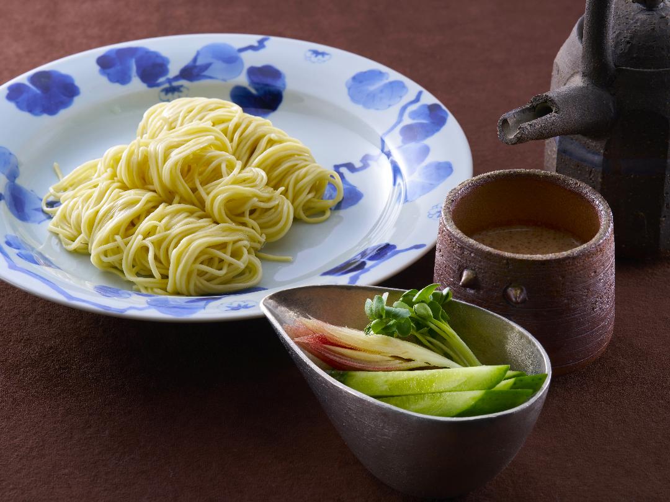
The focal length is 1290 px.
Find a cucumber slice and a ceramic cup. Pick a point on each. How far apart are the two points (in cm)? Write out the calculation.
Cucumber slice: at (422, 381), depth ≈ 53.1 cm
Ceramic cup: at (535, 280), depth ≈ 57.6 cm
Difference in the image plane ≈ 6.7 cm
Depth difference = 57.6 − 53.1 = 4.5 cm
Total distance = √(difference in the image plane² + depth difference²) = √(6.7² + 4.5²) = 8.1 cm
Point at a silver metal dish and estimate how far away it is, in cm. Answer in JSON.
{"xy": [411, 432], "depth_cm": 51.2}
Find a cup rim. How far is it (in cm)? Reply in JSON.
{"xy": [535, 175], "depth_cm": 62.7}
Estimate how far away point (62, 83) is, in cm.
81.8
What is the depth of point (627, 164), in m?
0.67
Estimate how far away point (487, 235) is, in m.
0.64
